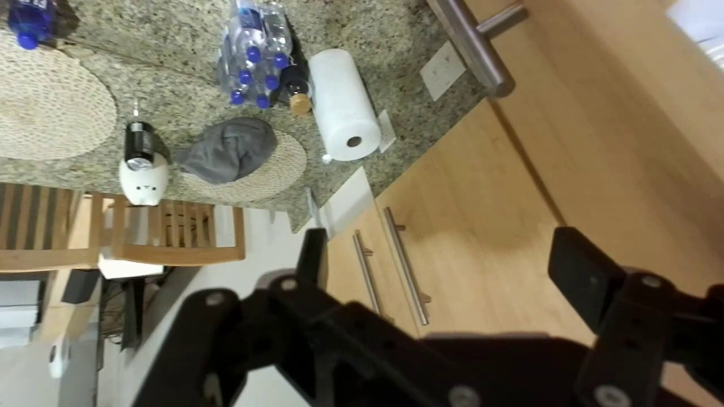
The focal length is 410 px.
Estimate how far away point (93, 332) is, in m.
3.002
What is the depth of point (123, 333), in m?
2.764
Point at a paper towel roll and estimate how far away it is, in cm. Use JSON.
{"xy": [345, 117], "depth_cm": 103.0}
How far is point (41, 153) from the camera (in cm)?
103.0
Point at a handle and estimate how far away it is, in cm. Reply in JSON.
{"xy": [388, 211], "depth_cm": 72.1}
